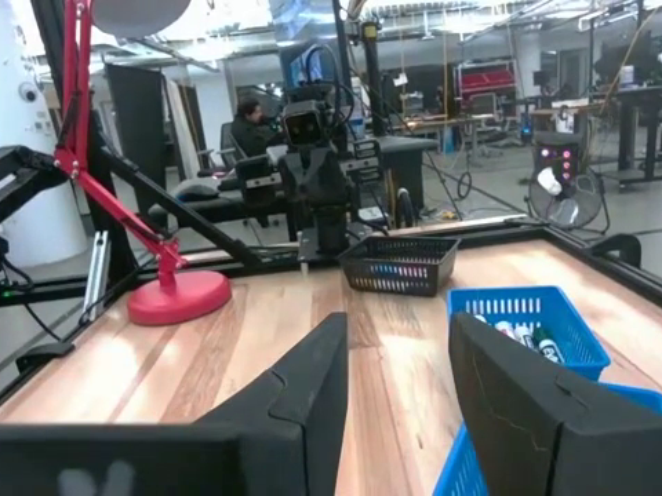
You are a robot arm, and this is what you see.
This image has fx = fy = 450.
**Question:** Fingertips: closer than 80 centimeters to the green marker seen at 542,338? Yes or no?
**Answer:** Yes

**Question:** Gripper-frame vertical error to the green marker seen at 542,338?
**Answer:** 17.8 centimeters down

